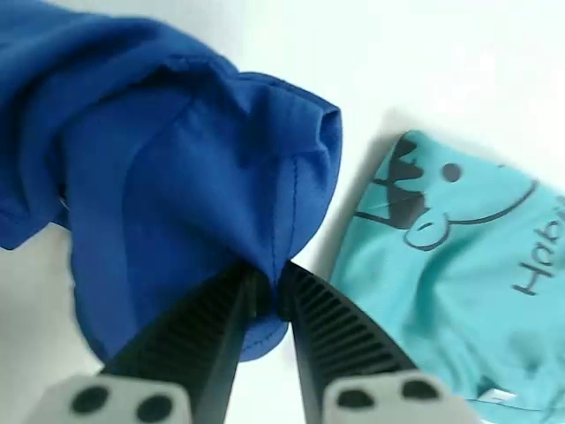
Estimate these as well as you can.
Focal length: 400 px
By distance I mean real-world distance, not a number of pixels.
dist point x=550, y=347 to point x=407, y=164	13.4 cm
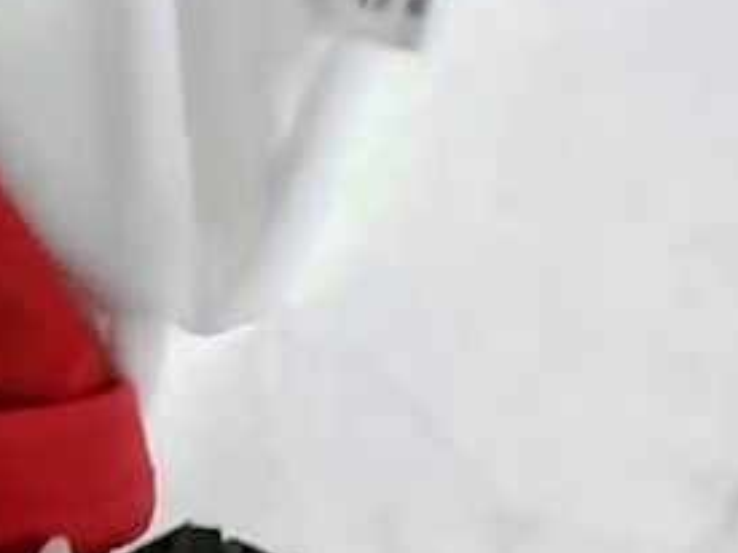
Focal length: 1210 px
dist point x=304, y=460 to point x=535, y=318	3.4 cm
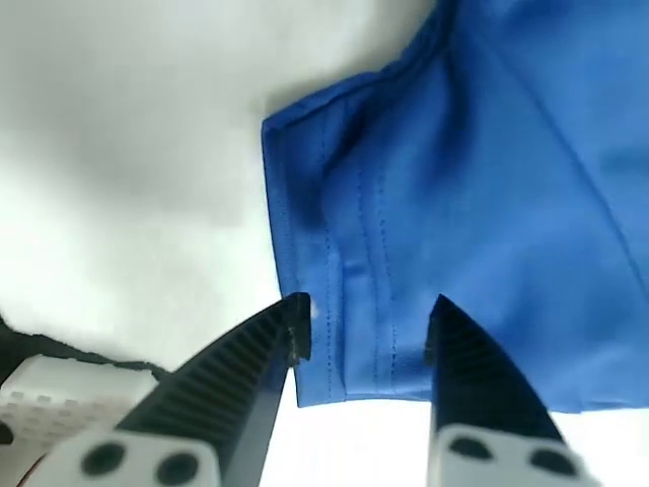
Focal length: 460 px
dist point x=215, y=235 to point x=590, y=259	11.6 cm
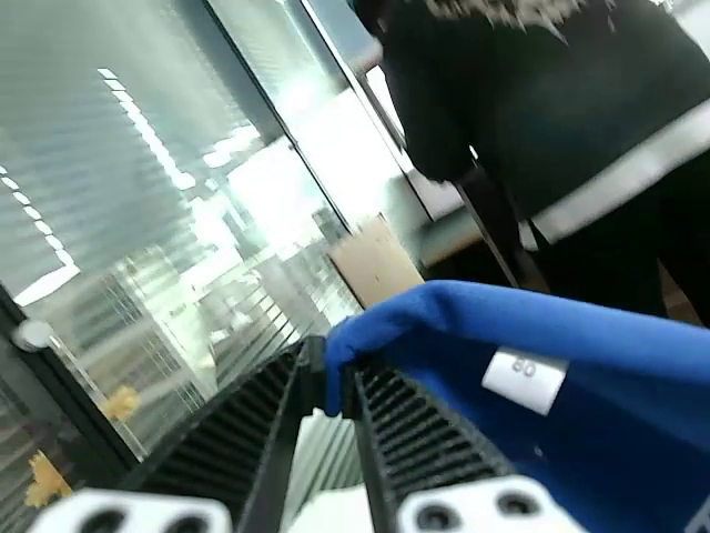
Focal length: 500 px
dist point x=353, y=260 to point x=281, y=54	130.8 cm
